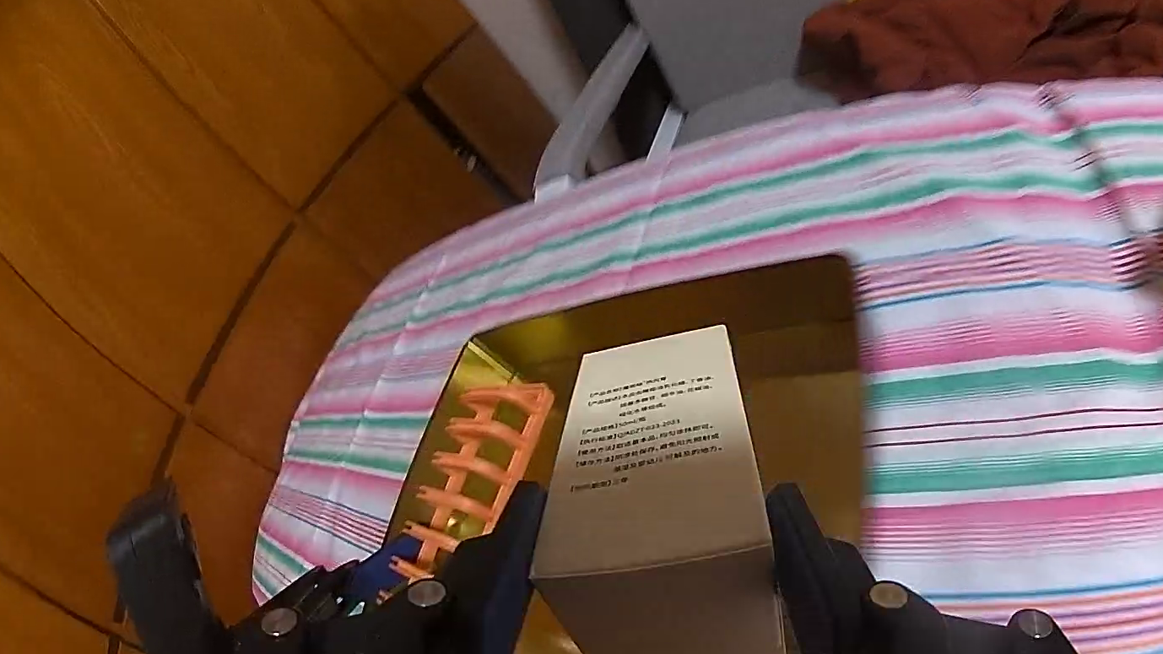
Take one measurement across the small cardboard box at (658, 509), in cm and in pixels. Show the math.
True size ≈ 4.8 cm
Opposite edges: (540, 531), (761, 491)
Apparent size = sqrt((761 - 540)^2 + (531 - 491)^2) = 225 px
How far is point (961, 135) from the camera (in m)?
0.28
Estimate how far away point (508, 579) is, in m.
0.09
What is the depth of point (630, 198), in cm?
43.5
